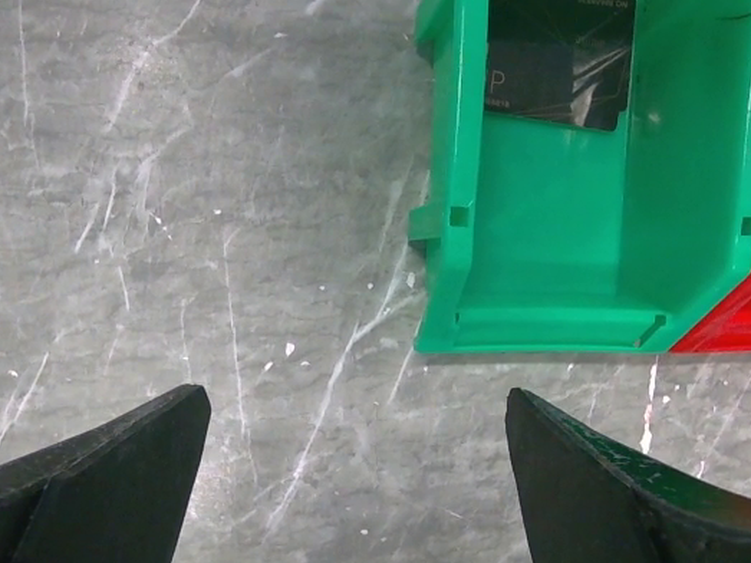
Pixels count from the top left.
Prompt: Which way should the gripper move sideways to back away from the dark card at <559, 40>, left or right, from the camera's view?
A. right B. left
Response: B

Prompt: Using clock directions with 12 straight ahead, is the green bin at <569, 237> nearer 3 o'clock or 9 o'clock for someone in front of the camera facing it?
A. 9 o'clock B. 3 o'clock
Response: A

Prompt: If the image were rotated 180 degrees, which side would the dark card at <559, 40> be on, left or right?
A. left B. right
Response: A

